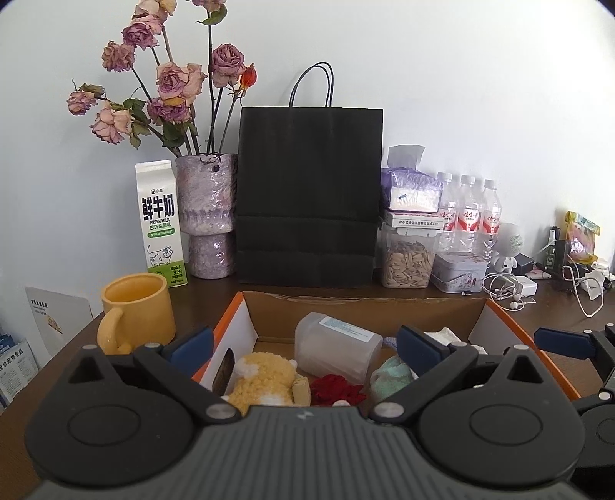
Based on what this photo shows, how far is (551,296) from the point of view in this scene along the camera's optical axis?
0.470m

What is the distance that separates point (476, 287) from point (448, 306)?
0.772 ft

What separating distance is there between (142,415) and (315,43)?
0.655 m

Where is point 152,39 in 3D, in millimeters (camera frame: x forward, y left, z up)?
(296, 234, 332)

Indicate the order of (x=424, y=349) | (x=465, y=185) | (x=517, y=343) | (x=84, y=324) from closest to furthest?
(x=424, y=349), (x=517, y=343), (x=465, y=185), (x=84, y=324)

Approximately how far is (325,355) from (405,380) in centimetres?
8.6

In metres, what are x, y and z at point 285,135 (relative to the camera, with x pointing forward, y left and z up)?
(0.466, 0.035, 0.209)

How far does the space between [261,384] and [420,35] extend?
0.711 metres

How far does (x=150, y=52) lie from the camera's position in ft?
1.575

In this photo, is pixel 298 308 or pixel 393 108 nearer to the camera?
pixel 298 308

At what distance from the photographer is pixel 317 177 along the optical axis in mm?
480

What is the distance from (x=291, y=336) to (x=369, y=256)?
0.752 feet

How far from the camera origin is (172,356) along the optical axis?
9.5cm

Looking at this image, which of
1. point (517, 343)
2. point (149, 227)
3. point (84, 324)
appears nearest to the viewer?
point (517, 343)

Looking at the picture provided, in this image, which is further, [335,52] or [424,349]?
[335,52]

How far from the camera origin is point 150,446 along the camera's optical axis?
42 millimetres

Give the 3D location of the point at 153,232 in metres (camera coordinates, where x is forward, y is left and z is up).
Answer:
(0.452, 0.267, 0.042)

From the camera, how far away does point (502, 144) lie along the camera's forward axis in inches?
20.95

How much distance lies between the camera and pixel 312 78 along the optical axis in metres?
0.508

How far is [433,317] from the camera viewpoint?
13.24 inches

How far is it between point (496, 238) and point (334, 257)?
0.403m

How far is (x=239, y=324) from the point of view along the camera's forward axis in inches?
12.13

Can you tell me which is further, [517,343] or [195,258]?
[195,258]
